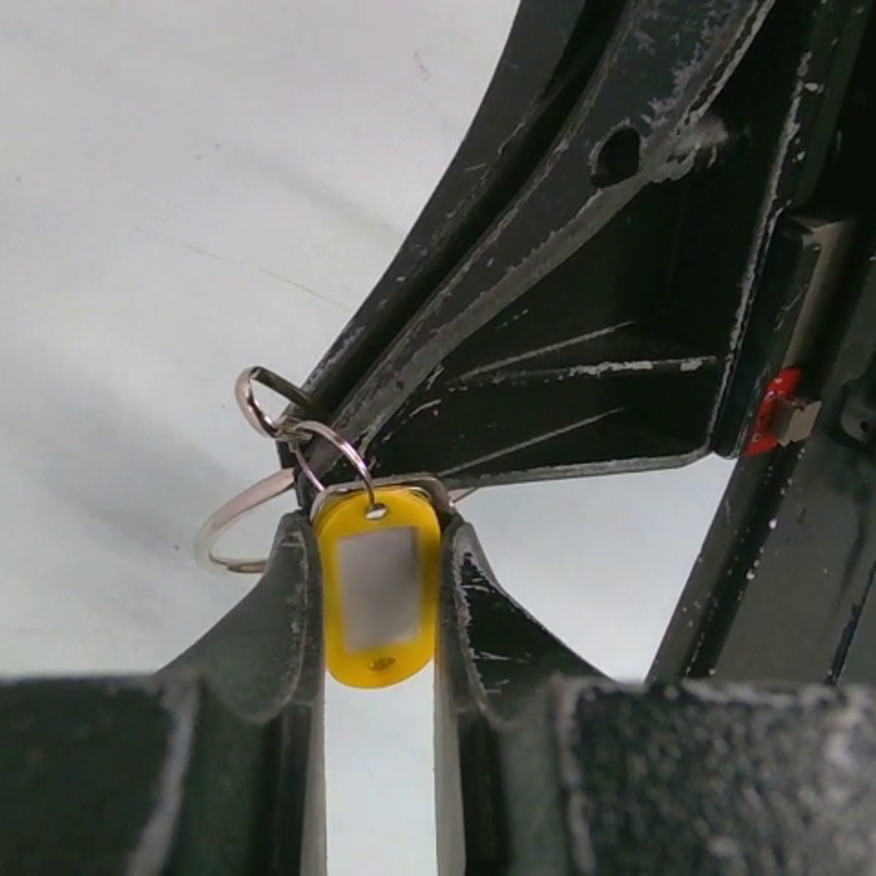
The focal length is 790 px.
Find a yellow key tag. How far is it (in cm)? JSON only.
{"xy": [376, 539], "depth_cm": 13.0}
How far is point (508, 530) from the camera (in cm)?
40.9
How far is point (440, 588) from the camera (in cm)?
10.4
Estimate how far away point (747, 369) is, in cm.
13.8
